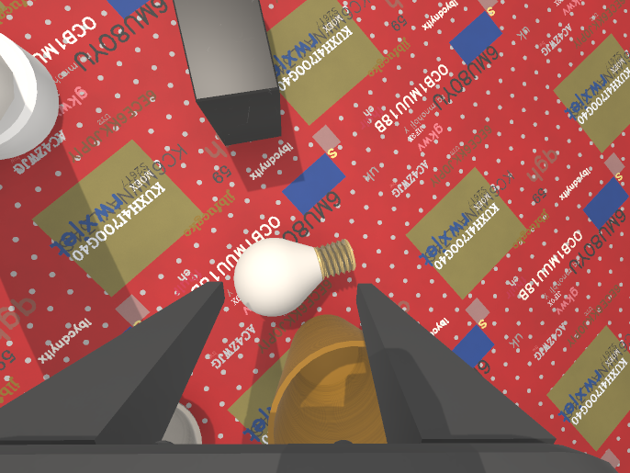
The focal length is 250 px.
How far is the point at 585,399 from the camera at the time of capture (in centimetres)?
24.6

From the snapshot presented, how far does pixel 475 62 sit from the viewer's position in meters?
0.23

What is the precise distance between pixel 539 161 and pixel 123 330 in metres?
0.40

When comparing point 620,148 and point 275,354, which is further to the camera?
point 620,148

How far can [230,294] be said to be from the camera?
20.6cm

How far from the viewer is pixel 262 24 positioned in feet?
0.46

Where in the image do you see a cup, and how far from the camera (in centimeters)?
(326, 388), 20.8 centimeters

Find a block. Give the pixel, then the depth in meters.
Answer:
[230,60], 0.139 meters

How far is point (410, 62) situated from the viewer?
22.5 centimetres

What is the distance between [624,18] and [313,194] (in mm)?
376

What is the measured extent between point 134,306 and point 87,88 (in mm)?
174

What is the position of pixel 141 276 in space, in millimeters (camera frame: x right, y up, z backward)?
(-137, -32, -198)

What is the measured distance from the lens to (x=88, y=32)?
194mm

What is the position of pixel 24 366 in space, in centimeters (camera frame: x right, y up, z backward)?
(-21.8, -9.8, -18.9)

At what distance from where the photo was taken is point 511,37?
0.24 m

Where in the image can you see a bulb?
(286, 273)

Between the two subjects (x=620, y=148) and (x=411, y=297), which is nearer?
(x=411, y=297)

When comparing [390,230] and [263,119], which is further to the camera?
[390,230]

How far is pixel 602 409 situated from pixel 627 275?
136 mm

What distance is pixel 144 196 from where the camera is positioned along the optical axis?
0.20m
